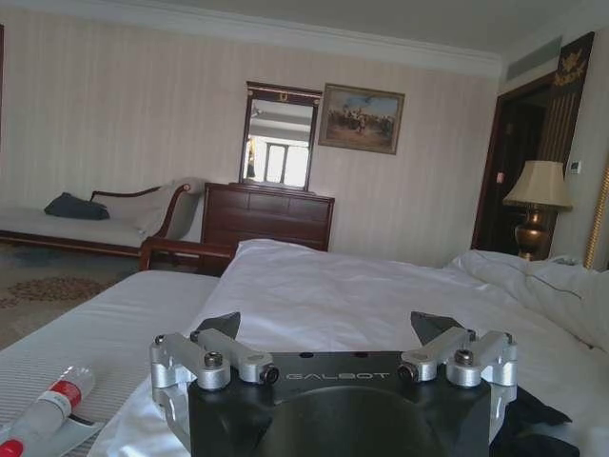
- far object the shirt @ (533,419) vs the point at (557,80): point at (557,80)
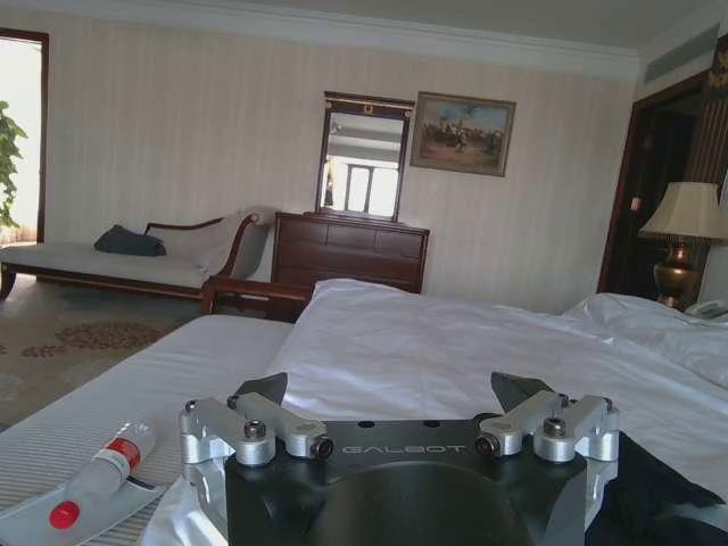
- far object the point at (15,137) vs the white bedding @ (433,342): point at (15,137)
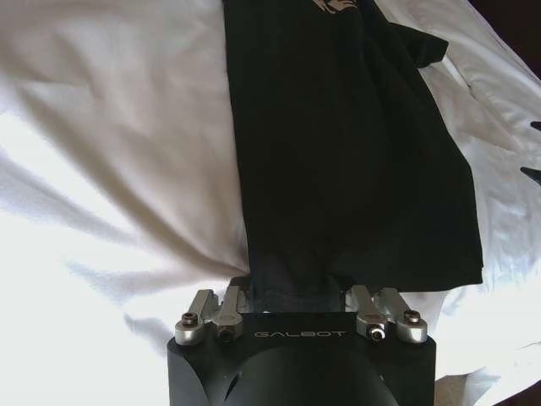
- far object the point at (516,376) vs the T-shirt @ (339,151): point at (516,376)
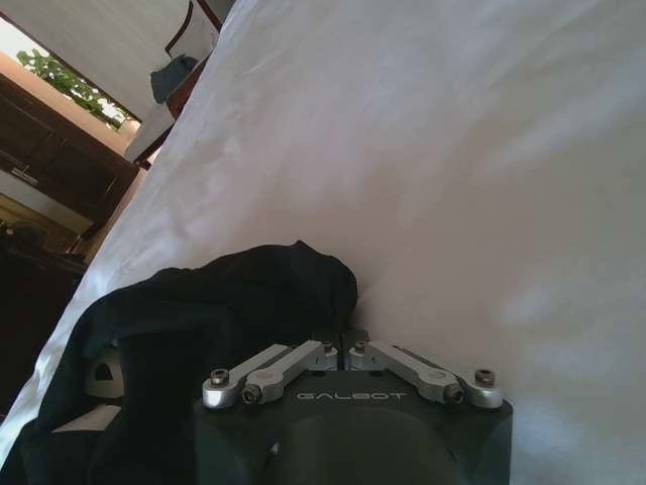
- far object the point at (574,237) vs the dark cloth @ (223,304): dark cloth @ (223,304)
